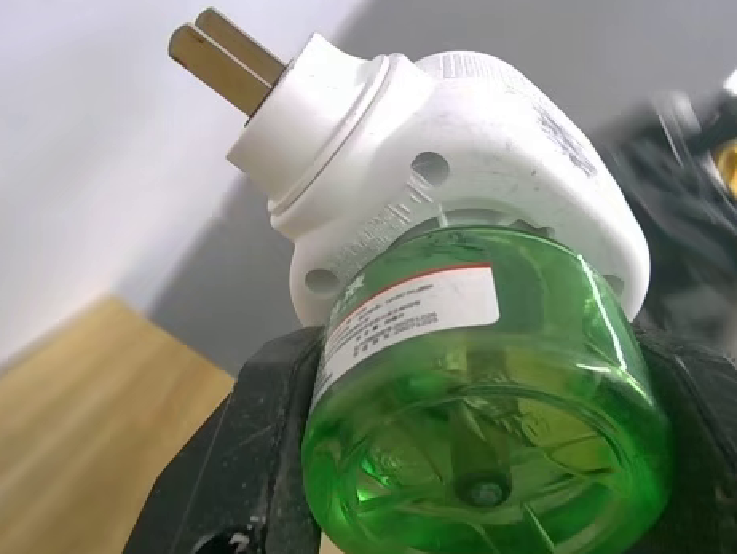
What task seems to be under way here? The gripper seems to be holding or moving a plug-in liquid dispenser.
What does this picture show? It shows a white plug-in device with a translucent green bottle attached, held between dark gripper fingers.
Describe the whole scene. Dark gripper fingers hold a white plug-in device with two flat metal prongs and a clear green bottle attached to it. The bottle has a white label with a red edge. Behind it are pale grey and white surfaces, a light wood-toned area on the left and some blurry dark things on the right.
Can you tell how far the green bottle seen at (490, 422) is from the camera (mm)? Roughly is fine. 65
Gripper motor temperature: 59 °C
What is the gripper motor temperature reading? The gripper motor temperature is 59 °C.
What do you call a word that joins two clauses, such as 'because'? It is called a conjunction.
